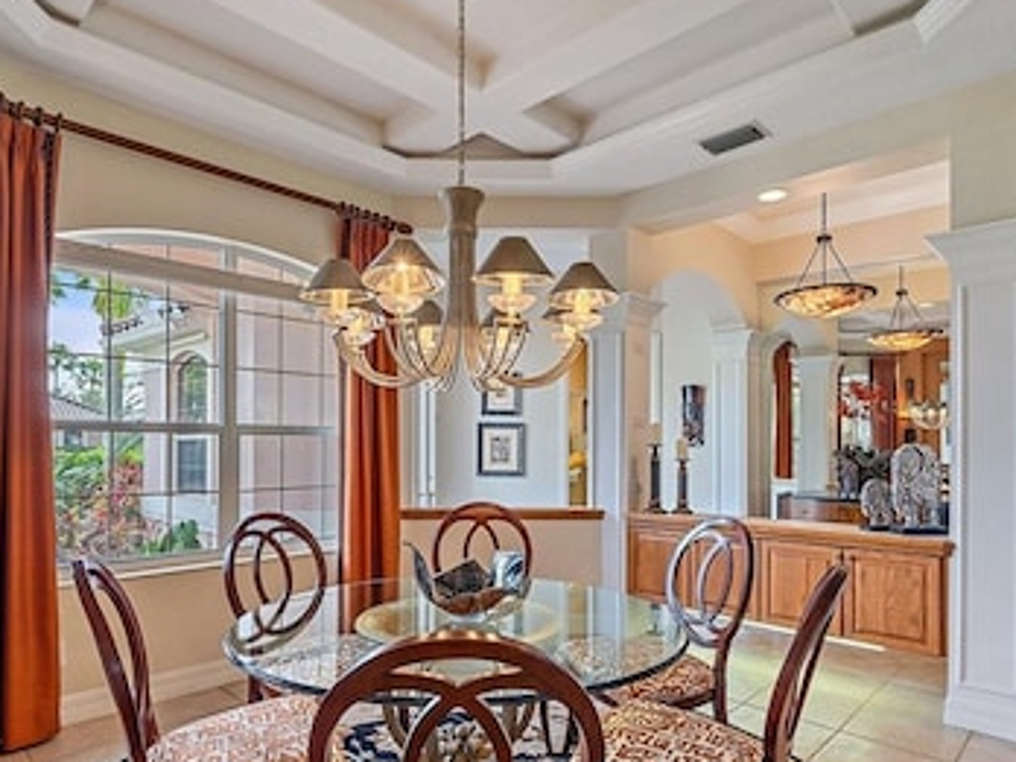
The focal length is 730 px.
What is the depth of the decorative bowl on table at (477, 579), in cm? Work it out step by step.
Endpoints: (415, 580), (528, 582)
Real span ≈ 36.4 cm
Span in the image = sqrt((528 - 415)^2 + (582 - 580)^2) = 113 px
Depth = focal length * real span / span in the image = 730 * 36.4 / 113 = 235.2 cm
